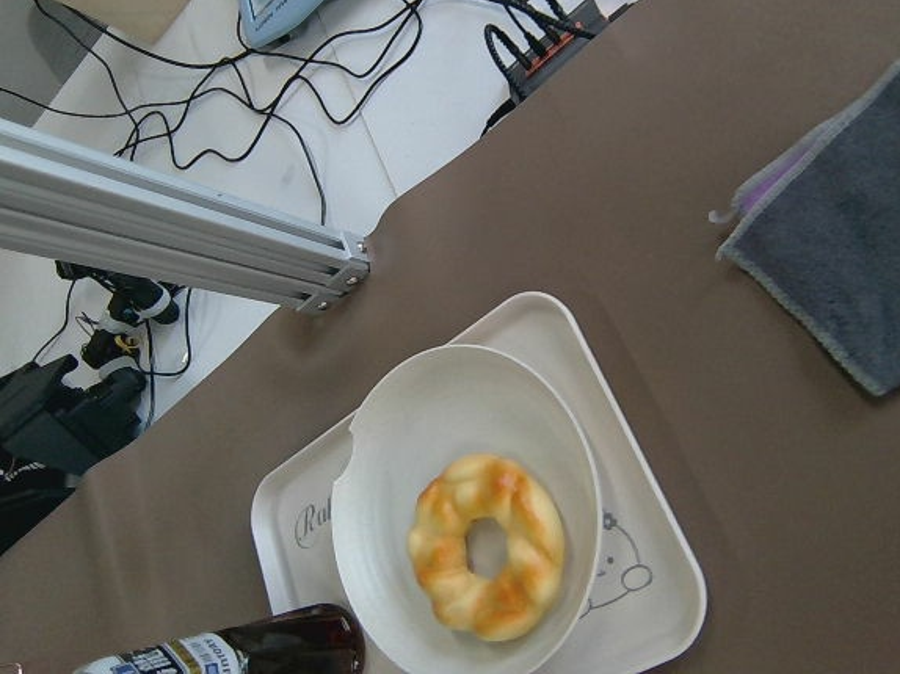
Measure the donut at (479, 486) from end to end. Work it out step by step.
Physical size ≈ 9.9 cm
Opposite edges: (486, 455), (486, 640)
Size in the image = 640 - 455 = 185 px
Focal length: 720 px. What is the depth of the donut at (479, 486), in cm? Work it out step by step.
Depth = focal length × physical size / size in the image = 720 × 9.9 / 185 = 38.5 cm
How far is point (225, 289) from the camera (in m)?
0.478
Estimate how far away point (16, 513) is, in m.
0.761
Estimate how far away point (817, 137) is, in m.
0.361
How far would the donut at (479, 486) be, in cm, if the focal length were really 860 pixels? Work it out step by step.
Depth = focal length × physical size / size in the image = 860 × 9.9 / 185 = 46.0 cm
